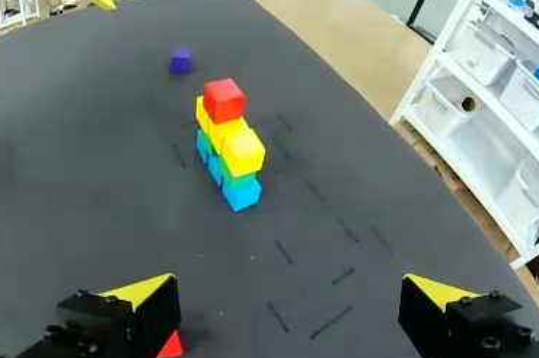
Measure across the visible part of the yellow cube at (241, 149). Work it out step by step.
Physical size ~ 3.9 cm
Endpoints: (235, 136), (253, 172)
Apparent size = sqrt((253 - 235)**2 + (172 - 136)**2) = 40 px
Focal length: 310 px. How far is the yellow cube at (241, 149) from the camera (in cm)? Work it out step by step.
Distance = focal length * physical size / apparent size = 310 * 3.9 / 40 = 30.2 cm
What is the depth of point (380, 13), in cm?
322.3
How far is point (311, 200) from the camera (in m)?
0.374
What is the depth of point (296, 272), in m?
0.311
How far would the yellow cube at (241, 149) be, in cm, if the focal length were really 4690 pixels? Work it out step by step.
Distance = focal length * physical size / apparent size = 4690 * 3.9 / 40 = 457.3 cm
